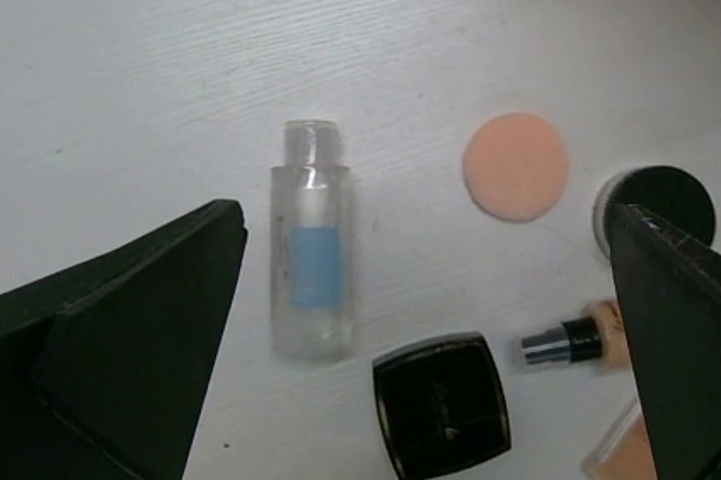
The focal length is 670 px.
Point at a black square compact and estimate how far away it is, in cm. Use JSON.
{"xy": [444, 416], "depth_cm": 34.7}
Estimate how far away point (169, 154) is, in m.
0.360
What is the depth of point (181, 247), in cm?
11.8
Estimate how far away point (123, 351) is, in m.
0.097
